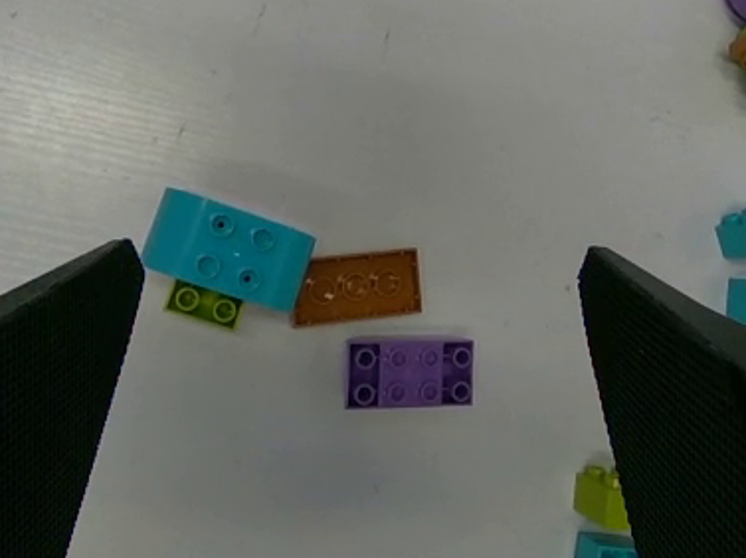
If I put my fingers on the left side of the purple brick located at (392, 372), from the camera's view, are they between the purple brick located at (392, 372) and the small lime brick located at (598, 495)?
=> no
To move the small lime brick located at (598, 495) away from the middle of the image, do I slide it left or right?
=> right
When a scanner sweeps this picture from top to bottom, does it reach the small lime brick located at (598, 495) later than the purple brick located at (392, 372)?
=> yes
